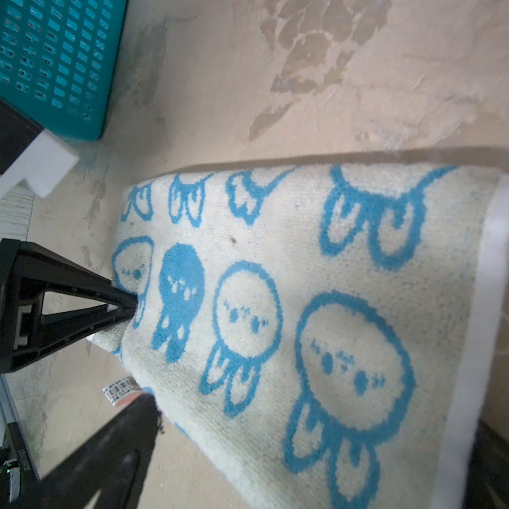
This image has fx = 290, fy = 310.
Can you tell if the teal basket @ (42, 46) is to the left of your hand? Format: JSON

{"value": true}

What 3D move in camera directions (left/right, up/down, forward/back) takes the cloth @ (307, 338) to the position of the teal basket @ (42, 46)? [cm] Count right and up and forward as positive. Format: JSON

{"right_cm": -24.2, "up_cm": 21.2, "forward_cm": 14.8}

